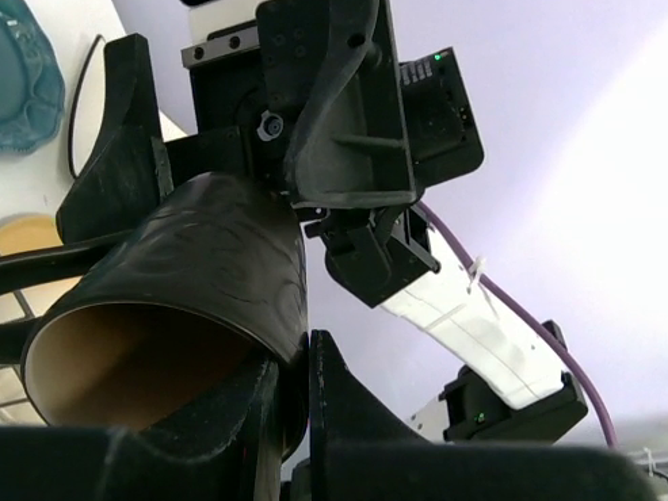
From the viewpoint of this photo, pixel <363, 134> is 219 mm away.
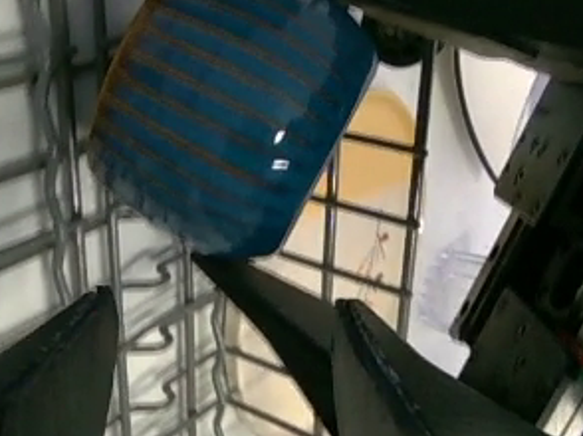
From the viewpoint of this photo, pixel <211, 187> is 213 mm away.
